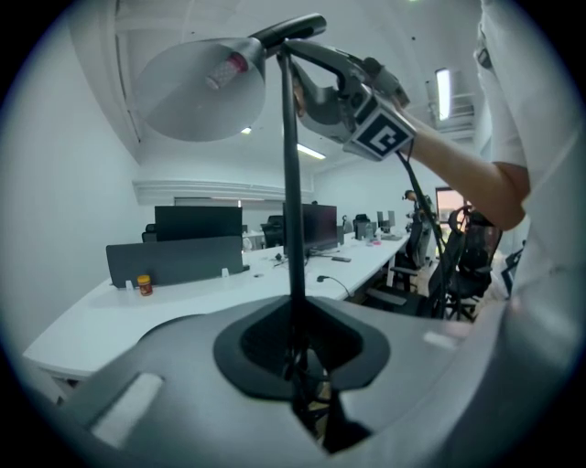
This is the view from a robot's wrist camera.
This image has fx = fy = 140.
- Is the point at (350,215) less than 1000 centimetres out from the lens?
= Yes
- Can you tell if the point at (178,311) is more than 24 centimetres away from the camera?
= Yes
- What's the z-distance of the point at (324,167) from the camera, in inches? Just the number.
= 187.0
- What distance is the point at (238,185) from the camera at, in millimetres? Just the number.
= 3594
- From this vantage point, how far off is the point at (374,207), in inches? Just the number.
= 143.2
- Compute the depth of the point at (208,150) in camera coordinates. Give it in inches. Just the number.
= 122.7
